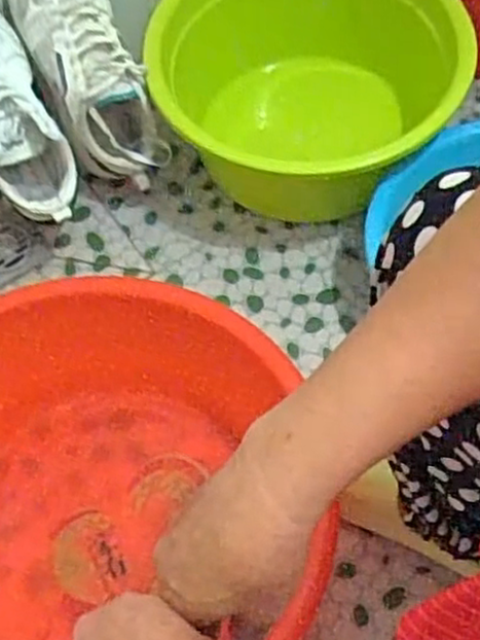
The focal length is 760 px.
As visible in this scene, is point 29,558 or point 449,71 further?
point 449,71

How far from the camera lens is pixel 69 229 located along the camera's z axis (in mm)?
1041

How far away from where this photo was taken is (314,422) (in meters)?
0.319

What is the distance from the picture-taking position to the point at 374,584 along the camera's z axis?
2.517 ft

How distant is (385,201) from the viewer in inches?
35.81

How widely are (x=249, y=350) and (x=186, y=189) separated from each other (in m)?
0.369

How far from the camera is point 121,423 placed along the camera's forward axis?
2.835 ft

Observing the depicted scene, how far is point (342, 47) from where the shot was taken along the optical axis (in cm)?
113.0

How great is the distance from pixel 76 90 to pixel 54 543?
1.703 ft

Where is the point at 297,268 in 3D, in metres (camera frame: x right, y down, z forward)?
(0.075, -0.065, 0.993)

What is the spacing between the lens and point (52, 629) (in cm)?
77.6

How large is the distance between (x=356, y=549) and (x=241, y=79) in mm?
712

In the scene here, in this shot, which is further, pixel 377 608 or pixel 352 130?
pixel 352 130

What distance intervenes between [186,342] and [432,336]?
0.498 m

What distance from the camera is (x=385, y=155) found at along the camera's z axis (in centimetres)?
89.2

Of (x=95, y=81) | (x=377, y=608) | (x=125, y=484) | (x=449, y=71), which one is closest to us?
(x=377, y=608)

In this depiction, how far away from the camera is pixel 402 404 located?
31.8cm

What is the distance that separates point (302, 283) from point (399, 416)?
668 millimetres

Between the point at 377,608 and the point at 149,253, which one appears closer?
the point at 377,608

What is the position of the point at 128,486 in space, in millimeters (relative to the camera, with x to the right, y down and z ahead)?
(-126, 188, 851)

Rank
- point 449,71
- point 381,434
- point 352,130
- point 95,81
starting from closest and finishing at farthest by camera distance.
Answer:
point 381,434
point 95,81
point 449,71
point 352,130

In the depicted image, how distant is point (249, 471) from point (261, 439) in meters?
0.016

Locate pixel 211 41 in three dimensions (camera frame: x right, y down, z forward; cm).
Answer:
(-3.8, -38.4, 113.8)
